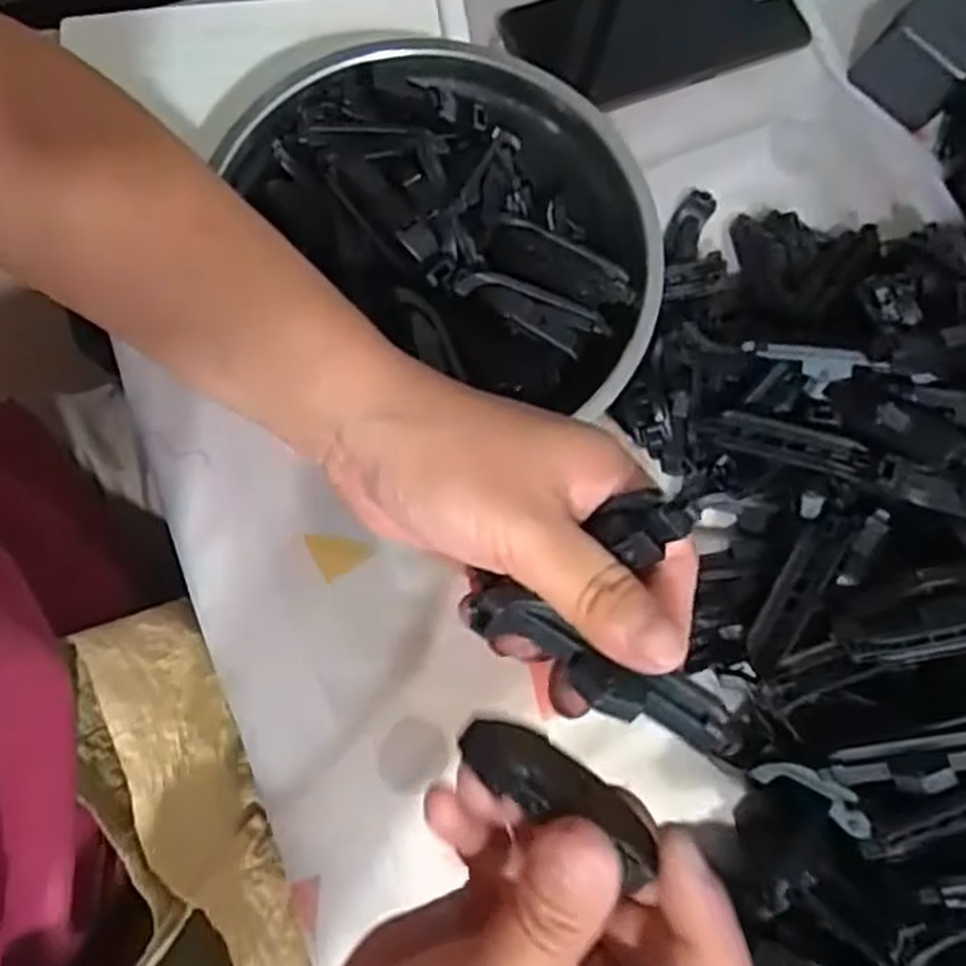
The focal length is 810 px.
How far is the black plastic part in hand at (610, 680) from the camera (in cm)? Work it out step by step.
Edges: (465, 602), (739, 747)
True size ≈ 8.4 cm
Size in the image = √((739 − 465)² + (747 − 602)²) = 310 px
Distance from the camera = focal length × true size ÷ size in the image = 810 × 8.4 ÷ 310 = 21.9 cm
